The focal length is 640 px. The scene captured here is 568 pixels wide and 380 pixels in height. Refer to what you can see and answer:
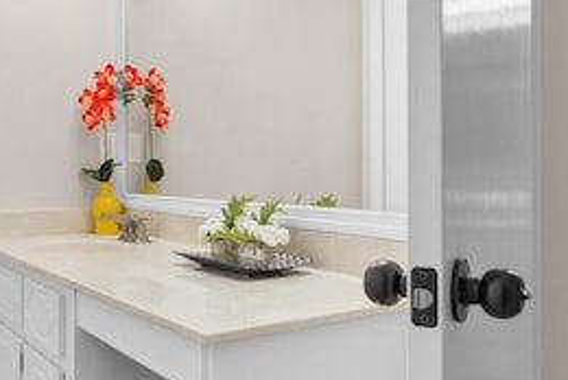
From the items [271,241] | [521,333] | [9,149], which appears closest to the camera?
[521,333]

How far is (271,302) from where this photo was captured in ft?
4.31

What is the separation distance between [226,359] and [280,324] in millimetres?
116

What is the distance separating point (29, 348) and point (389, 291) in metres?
1.41

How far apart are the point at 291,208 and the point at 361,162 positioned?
29 cm

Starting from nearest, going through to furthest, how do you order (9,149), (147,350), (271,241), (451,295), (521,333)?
1. (451,295)
2. (521,333)
3. (147,350)
4. (271,241)
5. (9,149)

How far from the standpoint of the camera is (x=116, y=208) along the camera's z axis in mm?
2569

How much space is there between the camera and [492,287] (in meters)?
0.66

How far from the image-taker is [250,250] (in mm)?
1767

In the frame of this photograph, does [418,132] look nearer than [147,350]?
Yes

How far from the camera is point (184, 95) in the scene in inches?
91.5

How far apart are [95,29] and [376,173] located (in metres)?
1.55

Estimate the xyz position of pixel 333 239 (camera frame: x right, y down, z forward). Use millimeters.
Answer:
(129, 132, 1702)

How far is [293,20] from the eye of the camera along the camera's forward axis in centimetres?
185

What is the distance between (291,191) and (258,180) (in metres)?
0.16

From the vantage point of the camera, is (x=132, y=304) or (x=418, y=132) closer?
(x=418, y=132)

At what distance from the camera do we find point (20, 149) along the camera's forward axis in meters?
2.43

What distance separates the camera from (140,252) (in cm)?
209

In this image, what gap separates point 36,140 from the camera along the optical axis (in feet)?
8.11

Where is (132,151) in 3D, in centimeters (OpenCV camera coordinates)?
(-62, -15, 260)

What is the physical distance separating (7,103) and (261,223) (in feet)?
4.07

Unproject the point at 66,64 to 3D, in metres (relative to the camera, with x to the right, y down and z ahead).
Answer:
(-0.86, -0.49, 2.54)

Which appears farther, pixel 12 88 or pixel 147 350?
pixel 12 88
